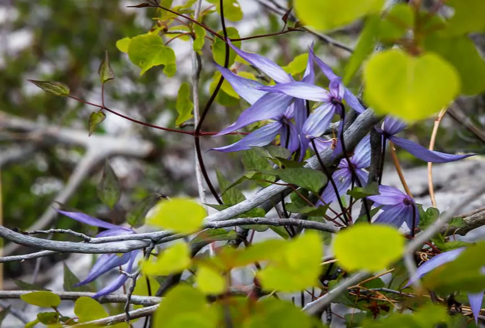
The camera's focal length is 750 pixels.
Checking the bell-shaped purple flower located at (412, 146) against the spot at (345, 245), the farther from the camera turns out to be the bell-shaped purple flower located at (412, 146).
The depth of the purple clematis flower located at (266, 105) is 403 mm.
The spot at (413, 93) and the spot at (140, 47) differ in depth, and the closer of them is the spot at (413, 93).
